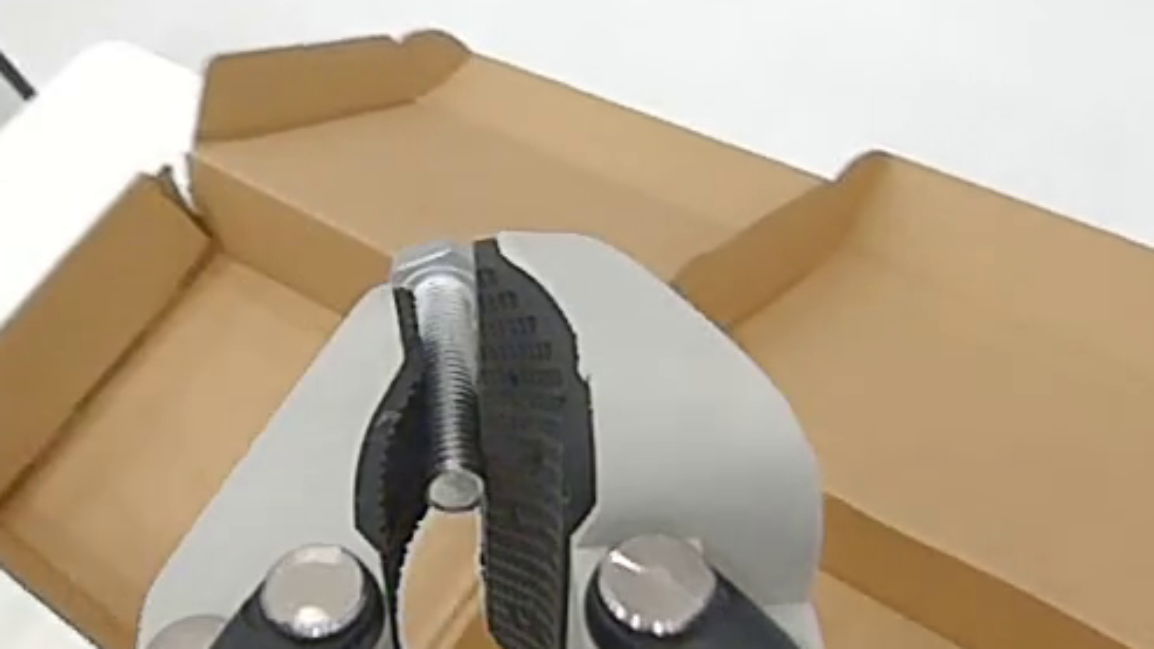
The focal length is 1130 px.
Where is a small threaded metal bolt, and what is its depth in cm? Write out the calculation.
Location: (430, 276)
Endpoints: (431, 246), (455, 509)
Span in the image = √((455 − 431)² + (509 − 246)²) = 264 px
True span ≈ 2.9 cm
Distance from the camera = focal length × true span ÷ span in the image = 1130 × 2.9 ÷ 264 = 12.4 cm
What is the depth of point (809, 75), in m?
1.573
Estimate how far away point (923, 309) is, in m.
0.586
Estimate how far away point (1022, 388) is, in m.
0.528
